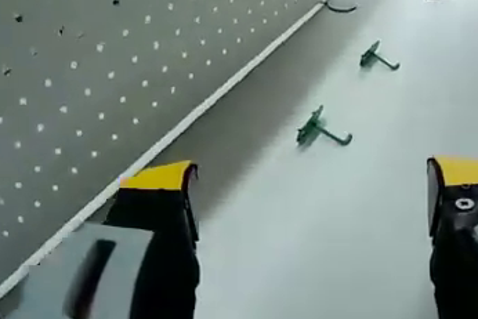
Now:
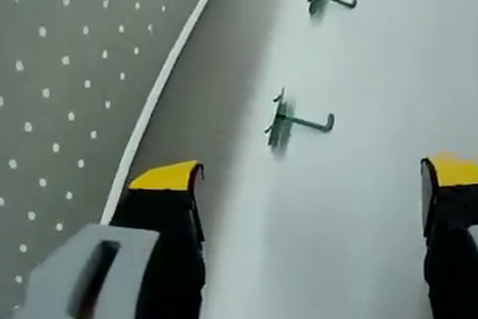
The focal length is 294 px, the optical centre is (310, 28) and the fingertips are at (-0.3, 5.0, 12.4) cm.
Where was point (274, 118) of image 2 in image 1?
[307, 122]
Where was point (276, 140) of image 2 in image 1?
[304, 141]
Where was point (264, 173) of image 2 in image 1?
[286, 164]
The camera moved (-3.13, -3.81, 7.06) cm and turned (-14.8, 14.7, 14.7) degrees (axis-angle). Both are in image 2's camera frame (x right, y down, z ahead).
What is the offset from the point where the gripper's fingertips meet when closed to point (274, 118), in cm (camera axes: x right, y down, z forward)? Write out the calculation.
In image 1: (307, 122)
Lens distortion: small
Corrected for the turn = (307, 122) rotated by (14.8, -14.7, -14.7) degrees = (246, 52)
Shift in y = 52 - 118 = -66 px
Pixels from centre = 52 - 28 = 24 px
Depth = (focal length * move down - pixels from centre * move ahead) / shift = (294 * (-3.81) - 24 * 7.06) / (-66) = (-1120.14 - 169.44) / (-66) = -1289.58 / (-66) = 19.5 cm
Right of the camera ≈ -2.5 cm
Down from the camera ≈ 6.2 cm
From the fingertips = (right, down, depth) - fingertips = (-2.5, 6.2, 19.5) - (-0.3, 5.0, 12.4) = (-2.2, 1.2, 7.1) cm
Between the fingers? no
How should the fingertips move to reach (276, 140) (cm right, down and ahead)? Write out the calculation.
In image 1: (304, 141)
Lens distortion: small
Corrected for the turn = (304, 141) rotated by (14.8, -14.7, -14.7) degrees = (249, 70)
Shift in y = 70 - 140 = -70 px
Pixels from centre = 70 - 28 = 42 px
Depth = (focal length * move down - pixels from centre * move ahead) / shift = (294 * (-3.81) - 42 * 7.06) / (-70) = (-1120.14 - 296.52) / (-70) = -1416.66 / (-70) = 20.2 cm
Right of the camera ≈ -2.4 cm
Down from the camera ≈ 8.2 cm
From the fingertips = (right, down, depth) - fingertips = (-2.4, 8.2, 20.2) - (-0.3, 5.0, 12.4) = (-2.1, 3.2, 7.8) cm
Between the fingers? no
